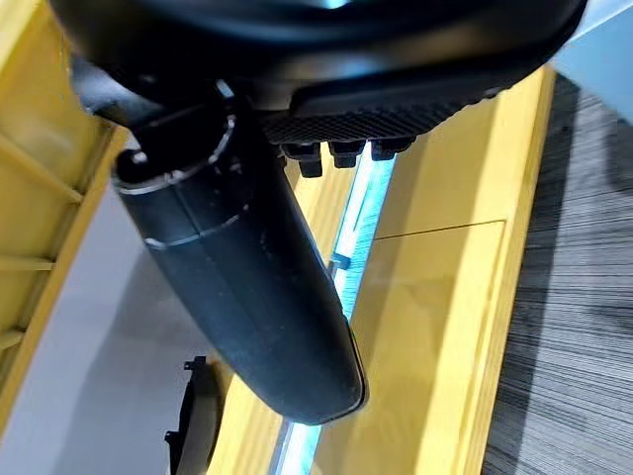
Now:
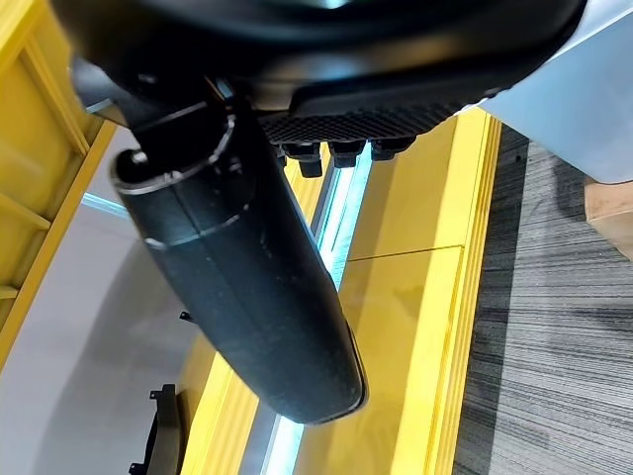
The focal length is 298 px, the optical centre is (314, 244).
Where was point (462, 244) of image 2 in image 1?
[504, 219]
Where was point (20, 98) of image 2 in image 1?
[46, 60]
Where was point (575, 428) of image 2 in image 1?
[616, 411]
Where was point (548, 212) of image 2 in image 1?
[597, 186]
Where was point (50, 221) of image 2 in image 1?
[79, 194]
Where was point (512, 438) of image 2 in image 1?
[546, 420]
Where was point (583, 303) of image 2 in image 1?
[631, 282]
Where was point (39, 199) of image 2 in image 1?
[67, 171]
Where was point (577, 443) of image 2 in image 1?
[617, 427]
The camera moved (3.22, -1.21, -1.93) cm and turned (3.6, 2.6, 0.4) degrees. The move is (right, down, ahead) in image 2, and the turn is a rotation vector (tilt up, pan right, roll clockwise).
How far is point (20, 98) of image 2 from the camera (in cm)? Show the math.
In image 1: (46, 60)
Lens distortion: small
With the camera's turn undone = (46, 60) rotated by (-3.6, -2.6, -0.4) degrees = (30, 80)
Disparity in y = 80 − 98 = -18 px
Pixels from centre = 80 − 244 = -164 px
Depth = (focal length × move down − pixels from centre × move ahead) ÷ disparity = (298 × (-1.21) − (-164) × (-1.93)) ÷ (-18) = (-360.58 − 316.52) ÷ (-18) = -677.1 ÷ (-18) = 37.6 cm
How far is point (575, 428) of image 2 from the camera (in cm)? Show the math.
In image 1: (616, 411)
Lens distortion: too large to triangulate
Depth ≈ 49.8 cm
